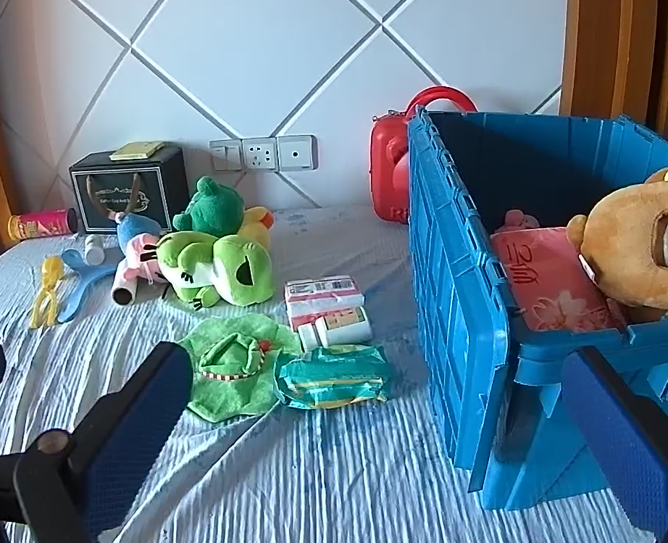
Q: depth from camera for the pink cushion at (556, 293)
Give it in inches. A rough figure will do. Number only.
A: 12
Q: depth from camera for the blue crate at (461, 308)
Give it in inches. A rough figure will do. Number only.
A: 11
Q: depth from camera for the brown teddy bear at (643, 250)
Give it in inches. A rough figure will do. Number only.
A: 10
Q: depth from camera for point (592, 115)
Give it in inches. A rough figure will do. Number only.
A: 34
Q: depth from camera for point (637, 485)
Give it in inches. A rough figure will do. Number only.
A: 3
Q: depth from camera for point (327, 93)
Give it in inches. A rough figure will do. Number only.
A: 38
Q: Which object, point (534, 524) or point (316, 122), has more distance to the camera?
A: point (316, 122)
